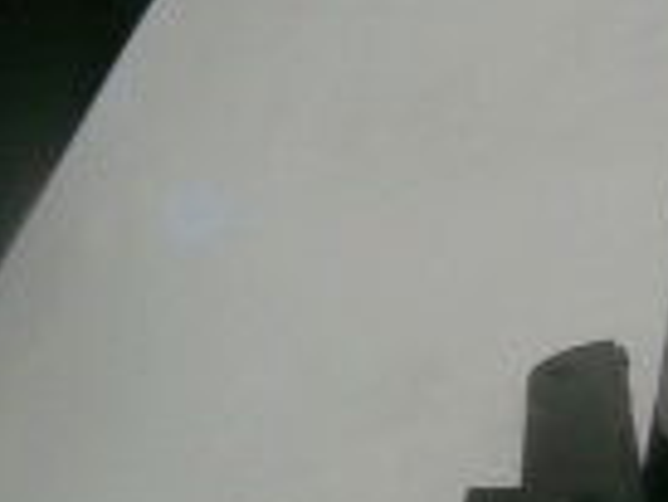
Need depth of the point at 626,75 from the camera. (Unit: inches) Estimated at 6.7 in.
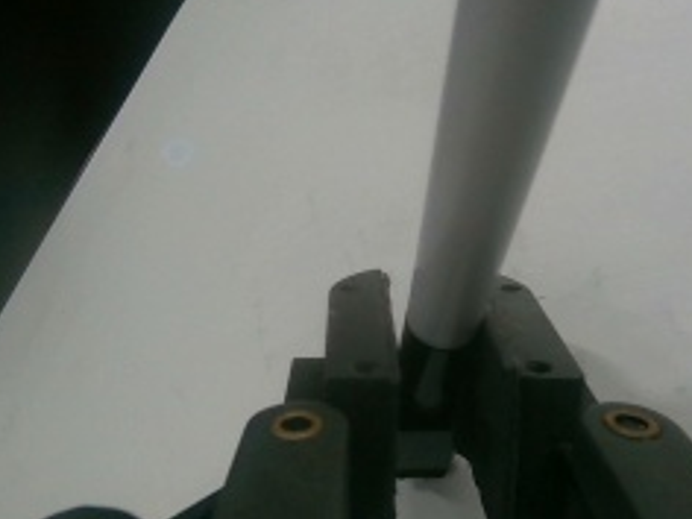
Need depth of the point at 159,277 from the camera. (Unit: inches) Estimated at 8.2 in.
